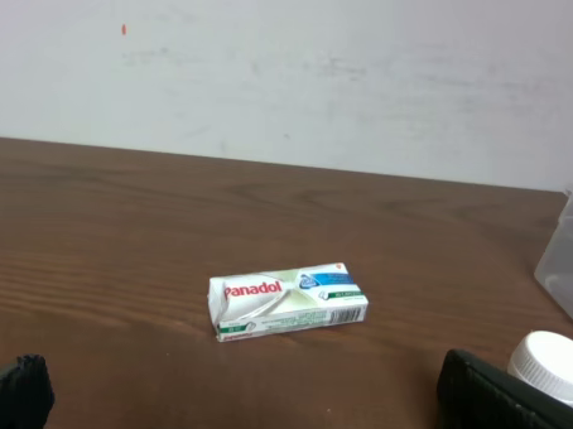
**Moving 0.3 metres along the pointing direction, do the gripper's fingertips overshoot the white Panadol box located at (264, 303)? Reply YES or NO.**
YES

**Please state how far the white Panadol box located at (264, 303) has to travel left/right, up/down and forward/back, in directions relative to the camera, to get to the bottle cap located at (553, 364). No need to be exact.**
0.12 metres right; 0.00 metres down; 0.14 metres back

